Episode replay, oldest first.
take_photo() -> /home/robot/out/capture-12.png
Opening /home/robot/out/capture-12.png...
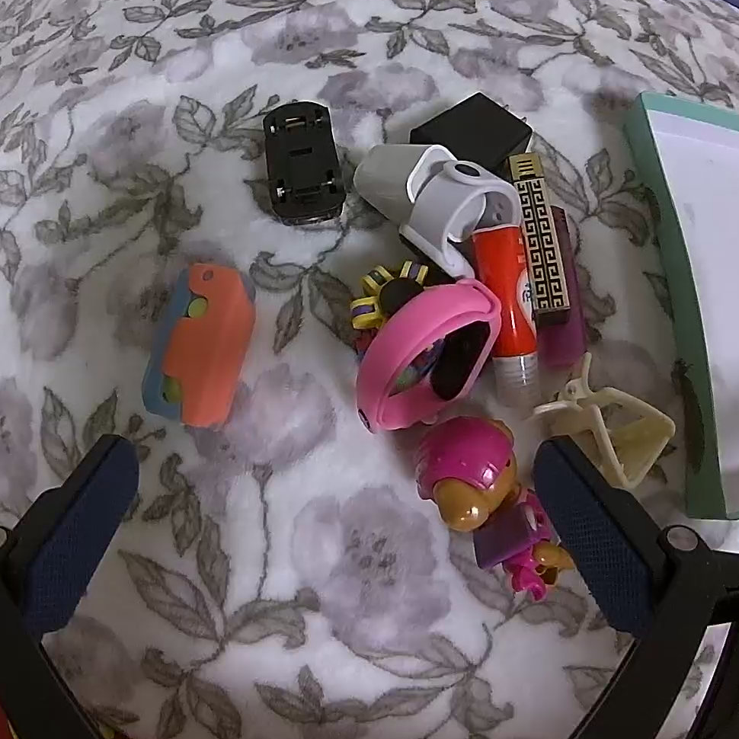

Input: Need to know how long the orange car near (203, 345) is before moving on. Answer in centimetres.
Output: The longest measurement of the orange car near (203, 345) is around 6.8 centimetres.
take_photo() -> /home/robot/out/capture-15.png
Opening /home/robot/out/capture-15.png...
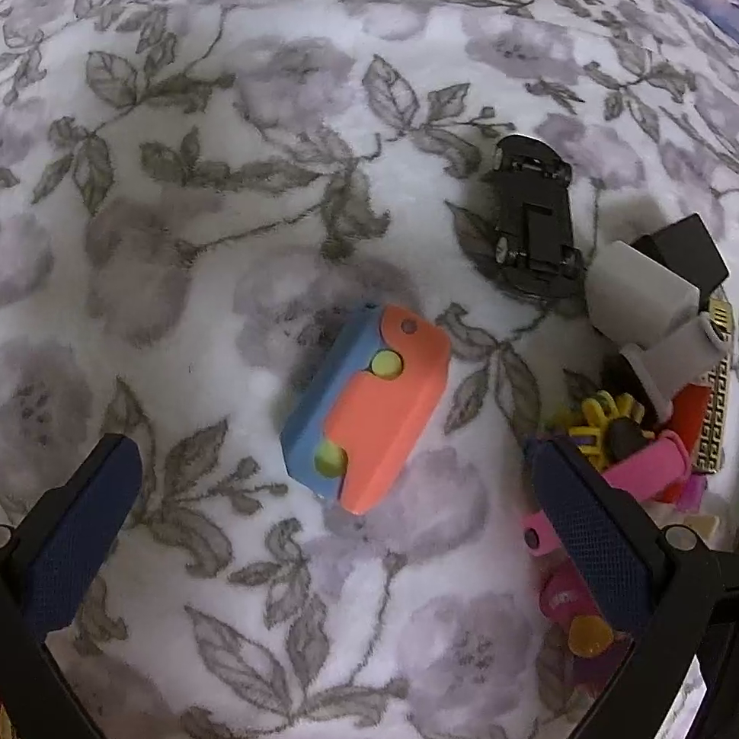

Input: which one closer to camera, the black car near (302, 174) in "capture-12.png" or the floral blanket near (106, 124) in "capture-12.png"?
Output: Of the black car near (302, 174) in "capture-12.png" and the floral blanket near (106, 124) in "capture-12.png", the one in front from the camera's view is the black car.
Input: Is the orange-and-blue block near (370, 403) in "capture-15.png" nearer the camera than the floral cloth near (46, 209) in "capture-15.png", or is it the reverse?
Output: Between the orange-and-blue block near (370, 403) in "capture-15.png" and the floral cloth near (46, 209) in "capture-15.png", the one more in the foreground is the orange-and-blue block.
